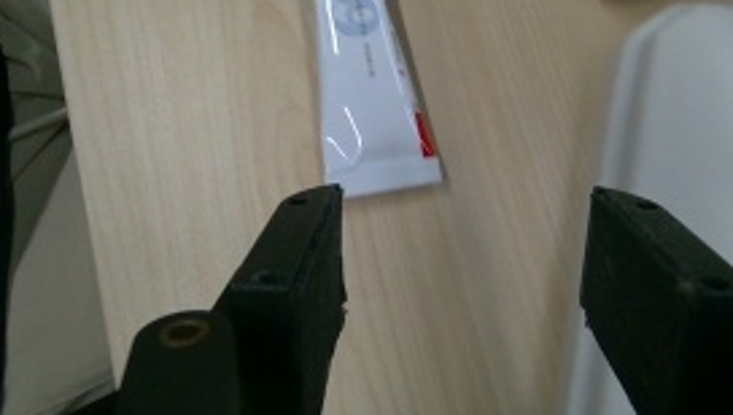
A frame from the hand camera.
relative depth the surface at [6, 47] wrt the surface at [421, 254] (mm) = 122
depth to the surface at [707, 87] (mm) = 153
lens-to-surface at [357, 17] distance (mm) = 175
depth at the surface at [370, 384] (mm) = 173
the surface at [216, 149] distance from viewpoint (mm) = 188
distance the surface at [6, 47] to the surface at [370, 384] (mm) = 257
